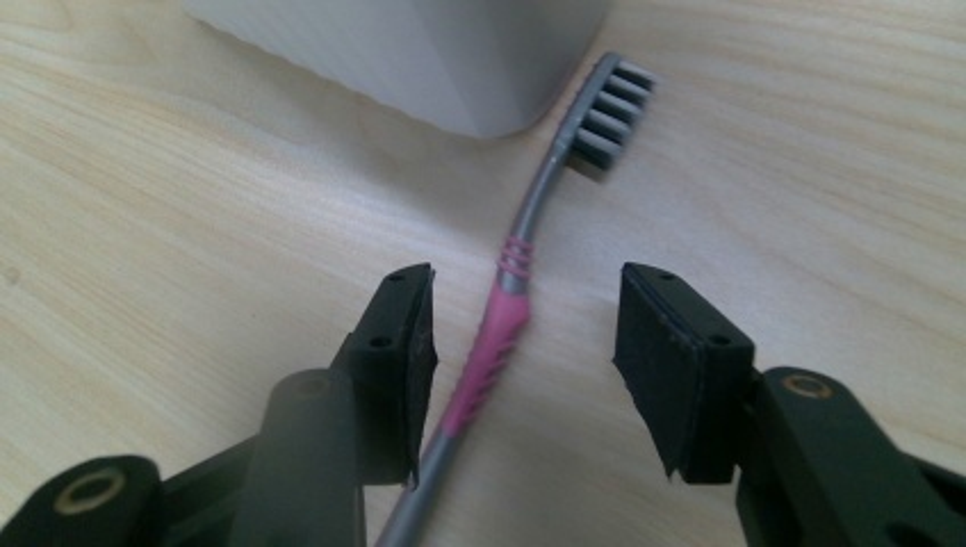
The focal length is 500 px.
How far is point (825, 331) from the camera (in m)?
0.118
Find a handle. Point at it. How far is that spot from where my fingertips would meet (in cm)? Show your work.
Where the fingertips would meet: at (521, 301), depth ≈ 11.2 cm
Handle: at (509, 306), depth ≈ 12.4 cm
Forward = object depth - fingertip depth = 12.4 - 11.2 = 1.2 cm
Right of the fingertips ≈ -0.2 cm
Down from the fingertips ≈ 0.2 cm
Straight-line distance = √(forward² + right² + down²) = √(1.2² + (-0.2)² + 0.2²) = 1.2 cm
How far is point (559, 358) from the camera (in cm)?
12.9
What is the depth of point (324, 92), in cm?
15.7
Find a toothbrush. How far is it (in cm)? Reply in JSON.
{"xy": [604, 110], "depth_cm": 13.5}
